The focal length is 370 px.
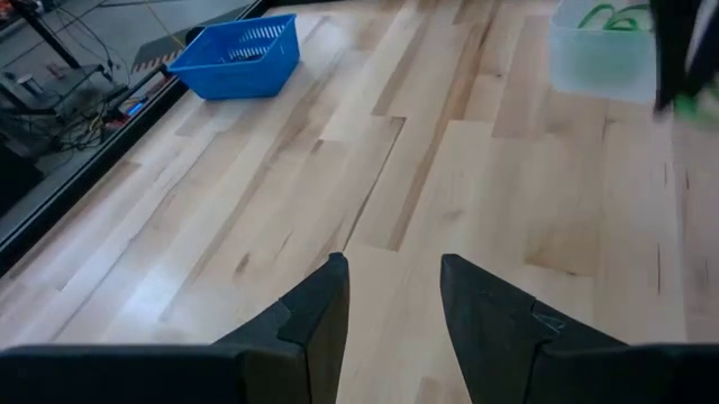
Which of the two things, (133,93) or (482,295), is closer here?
(482,295)

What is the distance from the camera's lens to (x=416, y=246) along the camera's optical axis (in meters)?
0.280

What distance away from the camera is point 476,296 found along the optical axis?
79 millimetres

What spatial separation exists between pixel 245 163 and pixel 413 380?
0.283m

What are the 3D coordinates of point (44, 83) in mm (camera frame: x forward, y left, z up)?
(2804, 2480, 950)

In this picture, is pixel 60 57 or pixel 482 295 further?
pixel 60 57

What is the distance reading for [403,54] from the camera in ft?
1.487

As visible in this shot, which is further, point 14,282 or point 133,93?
point 133,93

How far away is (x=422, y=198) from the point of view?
30.7 cm

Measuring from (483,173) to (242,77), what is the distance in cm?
31.4

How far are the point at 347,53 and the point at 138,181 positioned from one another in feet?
1.009

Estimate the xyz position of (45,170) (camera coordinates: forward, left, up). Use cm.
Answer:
(224.9, 198.3, 22.2)

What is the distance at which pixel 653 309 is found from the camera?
0.698ft

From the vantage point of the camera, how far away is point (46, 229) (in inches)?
16.20

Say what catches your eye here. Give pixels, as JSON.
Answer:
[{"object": "blue basket", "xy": [239, 56]}, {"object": "clear basket", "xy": [602, 51]}]

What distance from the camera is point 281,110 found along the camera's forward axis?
44.3cm

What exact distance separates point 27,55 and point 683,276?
4.427 meters

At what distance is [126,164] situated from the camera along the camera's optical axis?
1.501 ft
